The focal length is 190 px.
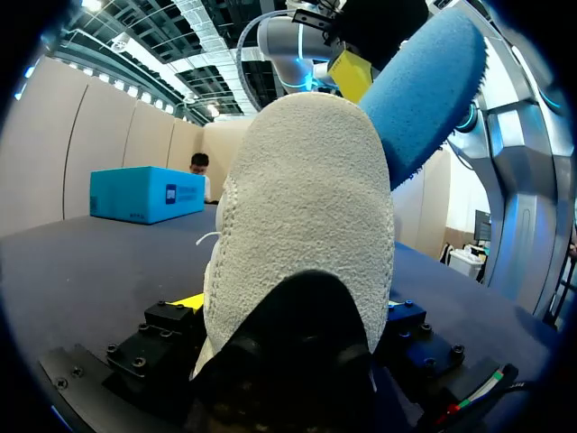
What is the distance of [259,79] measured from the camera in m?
3.771

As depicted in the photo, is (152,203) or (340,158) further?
(152,203)

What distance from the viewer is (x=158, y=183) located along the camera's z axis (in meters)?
0.394

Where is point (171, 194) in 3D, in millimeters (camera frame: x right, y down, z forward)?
(-326, -76, 469)

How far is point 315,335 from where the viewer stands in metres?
0.055

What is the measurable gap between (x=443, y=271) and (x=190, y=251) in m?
0.422

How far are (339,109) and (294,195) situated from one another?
0.157 ft

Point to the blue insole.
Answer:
(424, 90)

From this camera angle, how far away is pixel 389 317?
74 millimetres

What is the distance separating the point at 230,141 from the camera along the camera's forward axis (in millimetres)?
2425

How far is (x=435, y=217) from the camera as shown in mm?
2212

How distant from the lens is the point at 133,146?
4.948 ft

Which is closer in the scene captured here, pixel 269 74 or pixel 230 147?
pixel 230 147

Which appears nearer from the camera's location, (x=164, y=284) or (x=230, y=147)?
(x=164, y=284)

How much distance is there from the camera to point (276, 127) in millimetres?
74

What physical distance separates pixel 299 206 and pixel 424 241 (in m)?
2.928

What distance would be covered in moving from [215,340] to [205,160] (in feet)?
6.933

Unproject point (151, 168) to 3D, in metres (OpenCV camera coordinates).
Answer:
(-0.319, -0.124, 0.354)
